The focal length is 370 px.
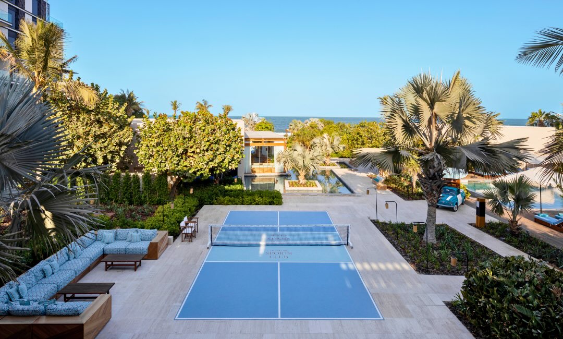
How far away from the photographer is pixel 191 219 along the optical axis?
16.6 meters

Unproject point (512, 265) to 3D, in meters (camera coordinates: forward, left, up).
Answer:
(7.93, -5.00, -2.09)

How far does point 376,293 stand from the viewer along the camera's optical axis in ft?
31.9

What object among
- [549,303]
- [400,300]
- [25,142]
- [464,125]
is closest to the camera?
[25,142]

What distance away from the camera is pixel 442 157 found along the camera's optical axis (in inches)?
464

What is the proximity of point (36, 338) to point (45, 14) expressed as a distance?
42.6 metres

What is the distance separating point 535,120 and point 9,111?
52.5 m

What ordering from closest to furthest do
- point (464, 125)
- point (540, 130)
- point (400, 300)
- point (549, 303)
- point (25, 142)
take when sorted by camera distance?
point (25, 142) < point (549, 303) < point (400, 300) < point (464, 125) < point (540, 130)

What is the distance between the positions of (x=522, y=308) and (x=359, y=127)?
34083 mm

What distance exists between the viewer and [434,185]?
42.3 ft

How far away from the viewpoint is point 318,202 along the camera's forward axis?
21.5 m

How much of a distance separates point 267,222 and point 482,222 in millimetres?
9478

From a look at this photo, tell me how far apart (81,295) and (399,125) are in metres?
11.1

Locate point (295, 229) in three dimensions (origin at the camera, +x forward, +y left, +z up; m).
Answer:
(15.76, -0.62, -2.57)

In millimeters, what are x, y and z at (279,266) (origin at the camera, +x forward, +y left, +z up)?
(11680, 75, -3106)

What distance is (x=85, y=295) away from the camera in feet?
30.5

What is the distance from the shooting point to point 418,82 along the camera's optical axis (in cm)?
1261

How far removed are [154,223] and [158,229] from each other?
35 cm

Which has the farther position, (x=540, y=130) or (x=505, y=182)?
(x=540, y=130)

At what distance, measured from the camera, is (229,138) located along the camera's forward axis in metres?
20.1

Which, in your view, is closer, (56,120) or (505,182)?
(56,120)

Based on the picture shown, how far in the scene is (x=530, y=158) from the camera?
1069 cm

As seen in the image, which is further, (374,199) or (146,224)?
(374,199)
